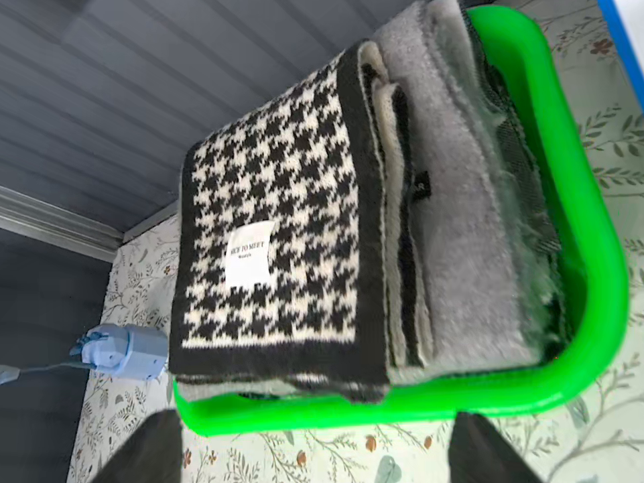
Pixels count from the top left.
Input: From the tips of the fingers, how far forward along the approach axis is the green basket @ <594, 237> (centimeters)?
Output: Something like 13.7 centimeters.
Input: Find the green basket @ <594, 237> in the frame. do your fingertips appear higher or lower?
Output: The fingertips are lower in the frame.
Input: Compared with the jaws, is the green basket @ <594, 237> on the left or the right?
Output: Right, no doubt.
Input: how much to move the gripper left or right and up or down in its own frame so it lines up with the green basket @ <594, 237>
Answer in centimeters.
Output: Go 14.1 centimeters to the right and 4.2 centimeters down.
